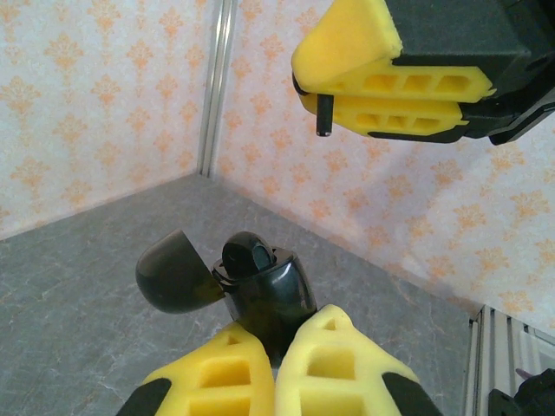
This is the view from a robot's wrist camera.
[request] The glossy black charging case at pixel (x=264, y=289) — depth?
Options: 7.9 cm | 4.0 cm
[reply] 7.9 cm
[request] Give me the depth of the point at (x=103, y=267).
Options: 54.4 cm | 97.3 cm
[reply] 54.4 cm
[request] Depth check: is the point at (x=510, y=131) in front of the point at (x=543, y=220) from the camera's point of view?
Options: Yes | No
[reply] Yes
